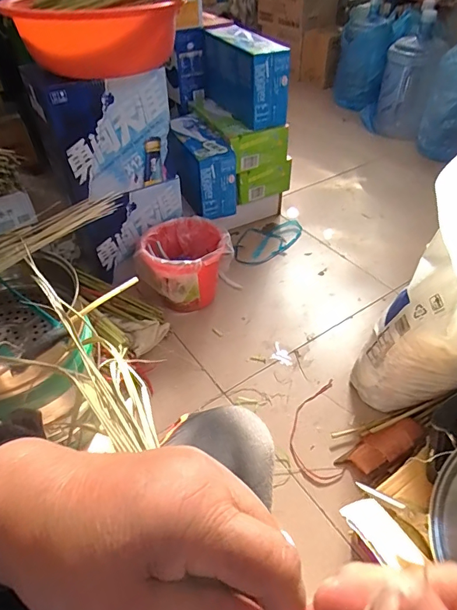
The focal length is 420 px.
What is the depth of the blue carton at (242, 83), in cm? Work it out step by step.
Edges: (246, 30), (247, 128)
True size ≈ 30.5 cm
Size in the image = √((247 - 246)² + (128 - 30)²) = 98 px
Distance = focal length × true size / size in the image = 420 × 30.5 / 98 = 130.7 cm
